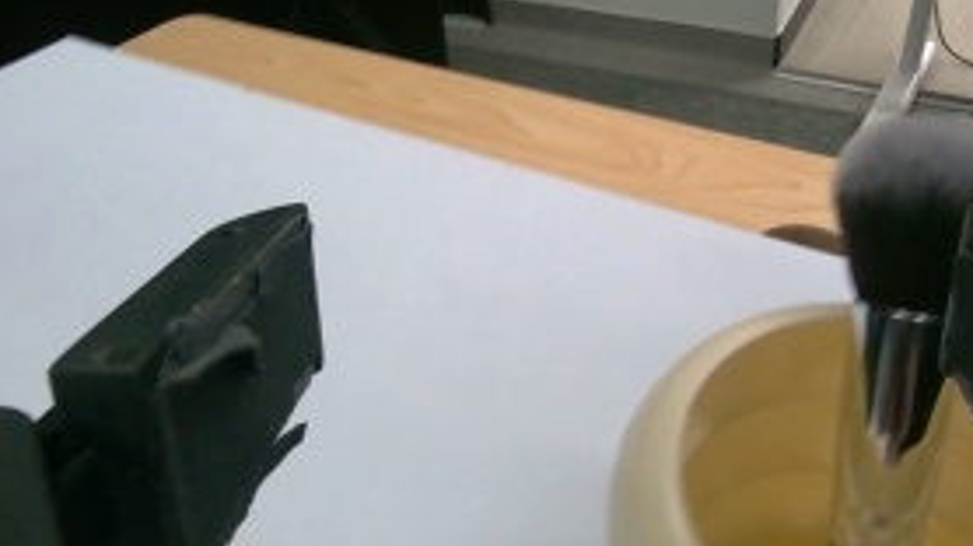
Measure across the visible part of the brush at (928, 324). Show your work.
True span: about 8.3 cm
Edges: (921, 537), (935, 120)
Span in pixels = sqrt((935 - 921)^2 + (537 - 120)^2) = 417 px
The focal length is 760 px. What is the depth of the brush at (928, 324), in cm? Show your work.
Depth = focal length * true span / span in pixels = 760 * 8.3 / 417 = 15.1 cm
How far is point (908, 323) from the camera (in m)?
0.137
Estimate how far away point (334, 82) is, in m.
0.528
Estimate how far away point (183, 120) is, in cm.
45.8
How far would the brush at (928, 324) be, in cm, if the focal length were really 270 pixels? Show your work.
Depth = focal length * true span / span in pixels = 270 * 8.3 / 417 = 5.4 cm
